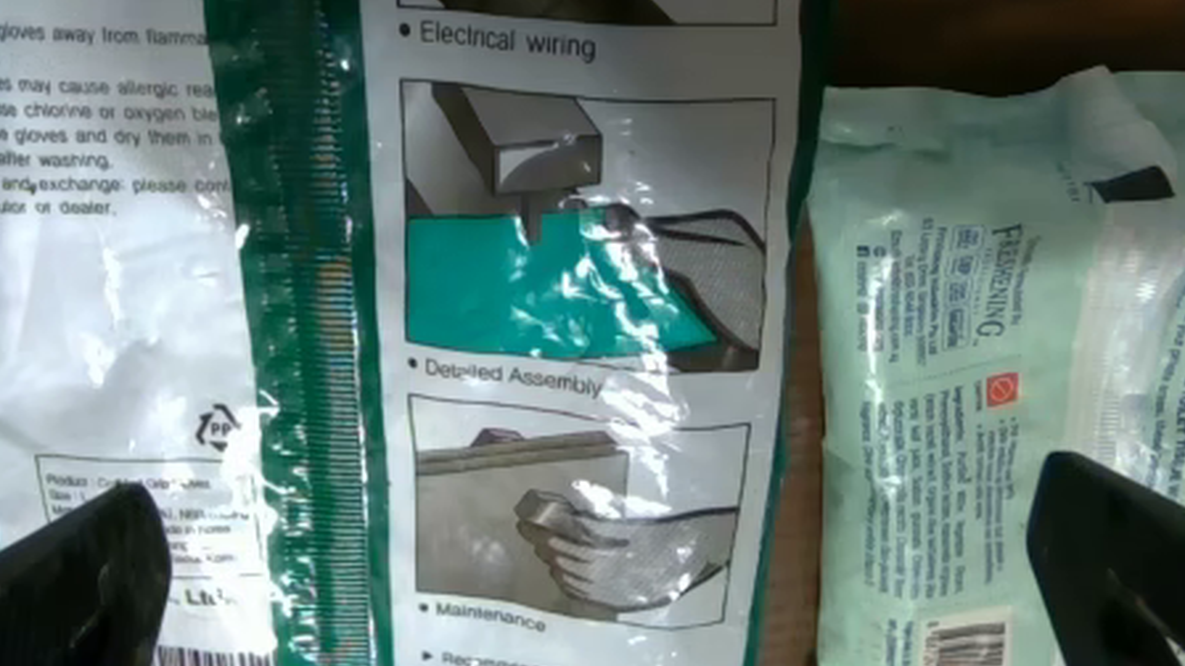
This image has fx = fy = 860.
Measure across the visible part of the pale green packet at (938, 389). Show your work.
Real size ~ 4.9 cm
Endpoints: (827, 390), (1142, 388)
Apparent size = sqrt((1142 - 827)**2 + (390 - 388)**2) = 315 px
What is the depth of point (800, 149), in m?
0.115
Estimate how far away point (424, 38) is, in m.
0.108
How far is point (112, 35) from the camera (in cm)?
11.2
